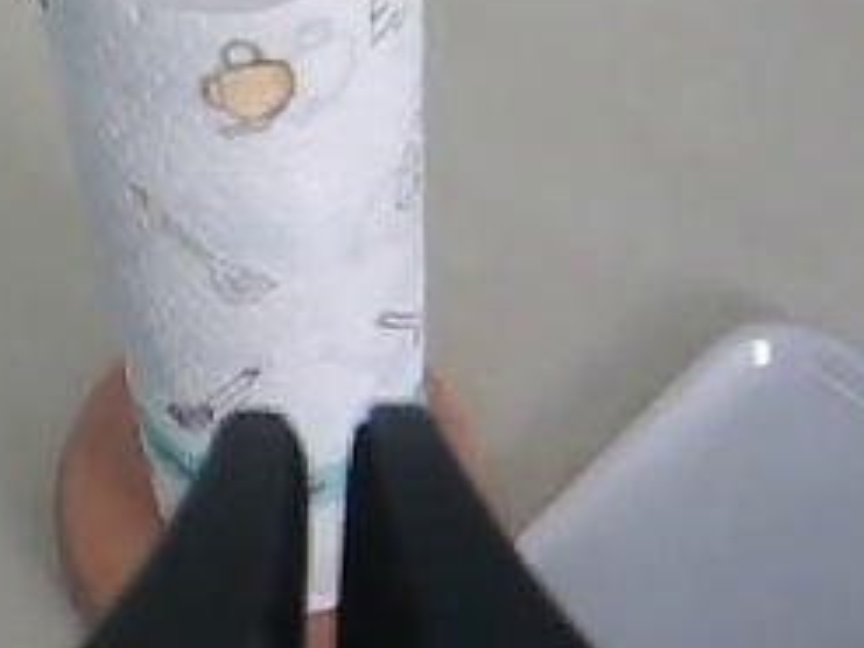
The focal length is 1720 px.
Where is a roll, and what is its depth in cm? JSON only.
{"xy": [243, 89], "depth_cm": 31.4}
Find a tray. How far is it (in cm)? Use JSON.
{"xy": [792, 513], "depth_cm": 53.6}
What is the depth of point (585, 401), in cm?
56.4
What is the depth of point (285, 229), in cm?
34.8
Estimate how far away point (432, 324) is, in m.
0.59
